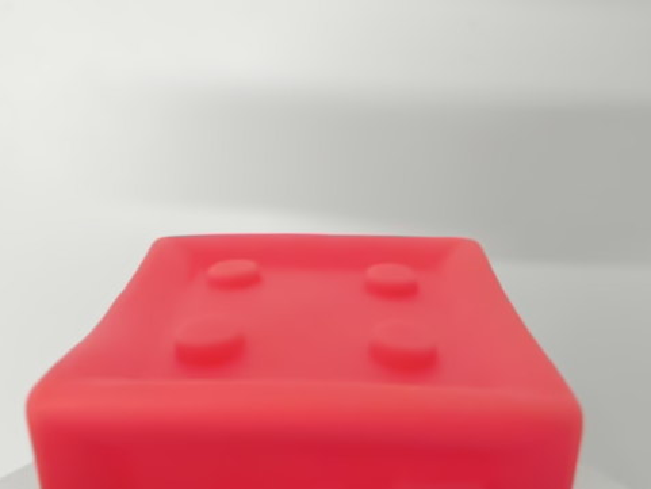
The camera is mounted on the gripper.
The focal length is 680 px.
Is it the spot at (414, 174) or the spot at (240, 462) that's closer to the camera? The spot at (240, 462).
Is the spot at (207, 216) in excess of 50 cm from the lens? No.
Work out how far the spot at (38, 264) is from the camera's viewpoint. 25.7 cm.
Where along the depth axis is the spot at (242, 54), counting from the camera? 23.5 cm.
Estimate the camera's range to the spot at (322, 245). 11.0 cm.
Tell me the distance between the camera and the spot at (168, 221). 25.2 cm.
